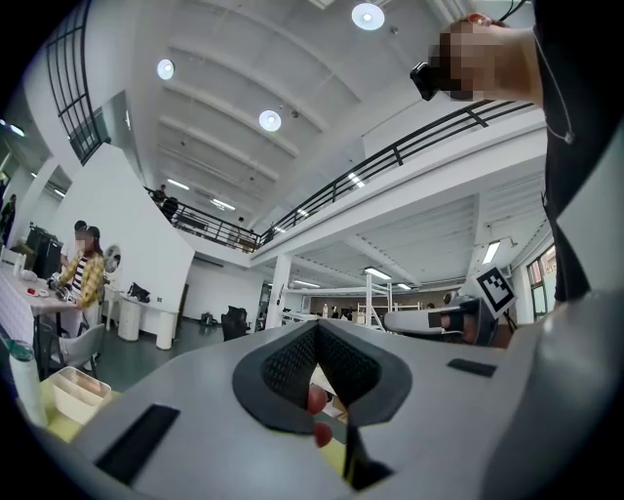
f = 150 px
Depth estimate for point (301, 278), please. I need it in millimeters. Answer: 5801 millimeters
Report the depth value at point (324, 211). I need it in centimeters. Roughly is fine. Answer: 233 centimeters
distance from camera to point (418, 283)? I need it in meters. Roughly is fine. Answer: 5.11 meters
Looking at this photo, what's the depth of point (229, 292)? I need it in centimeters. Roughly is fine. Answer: 526 centimeters
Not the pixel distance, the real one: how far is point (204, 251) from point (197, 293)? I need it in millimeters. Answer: 1822 millimeters
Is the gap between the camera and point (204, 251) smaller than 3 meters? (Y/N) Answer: N
